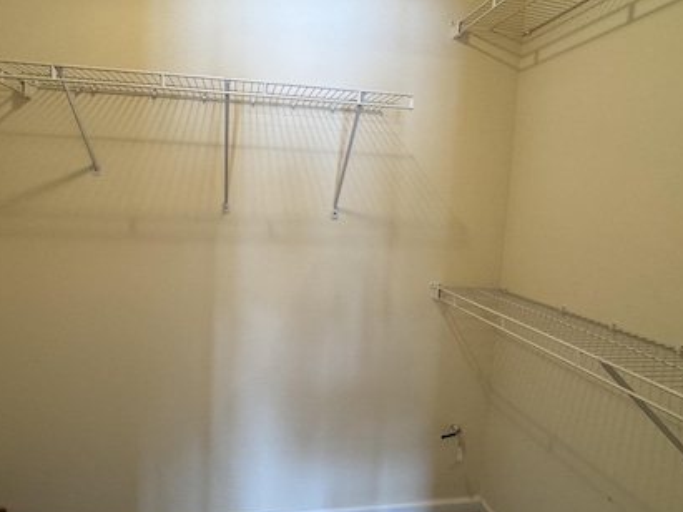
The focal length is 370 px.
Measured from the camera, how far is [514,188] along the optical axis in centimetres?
176

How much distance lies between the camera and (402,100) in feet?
5.23

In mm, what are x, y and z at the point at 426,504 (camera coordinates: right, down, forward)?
(385, 1181, 1893)

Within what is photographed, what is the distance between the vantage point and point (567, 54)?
1479mm

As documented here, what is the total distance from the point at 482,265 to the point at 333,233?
73 cm

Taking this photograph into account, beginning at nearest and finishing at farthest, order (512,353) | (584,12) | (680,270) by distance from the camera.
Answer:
(680,270) < (584,12) < (512,353)

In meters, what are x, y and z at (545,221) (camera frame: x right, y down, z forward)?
(0.81, -0.15, 1.59)

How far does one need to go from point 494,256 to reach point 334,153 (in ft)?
2.94

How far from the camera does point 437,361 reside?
1816mm

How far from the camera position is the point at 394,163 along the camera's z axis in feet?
5.41

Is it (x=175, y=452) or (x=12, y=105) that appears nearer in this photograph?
(x=12, y=105)

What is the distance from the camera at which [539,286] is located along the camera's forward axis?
164 centimetres

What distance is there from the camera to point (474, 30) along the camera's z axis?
164cm

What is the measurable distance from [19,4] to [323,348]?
5.87ft

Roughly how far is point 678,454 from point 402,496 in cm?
113

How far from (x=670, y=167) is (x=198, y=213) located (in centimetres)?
156

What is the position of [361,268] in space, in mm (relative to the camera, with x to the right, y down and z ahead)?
(73, 48, 1677)

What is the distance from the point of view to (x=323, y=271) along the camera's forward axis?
64.5 inches

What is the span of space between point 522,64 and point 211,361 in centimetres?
190

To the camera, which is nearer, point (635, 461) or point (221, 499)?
point (635, 461)

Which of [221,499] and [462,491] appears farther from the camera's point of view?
[462,491]

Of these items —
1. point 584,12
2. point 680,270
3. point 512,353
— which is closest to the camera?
point 680,270

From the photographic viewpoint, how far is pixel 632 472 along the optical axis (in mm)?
1268
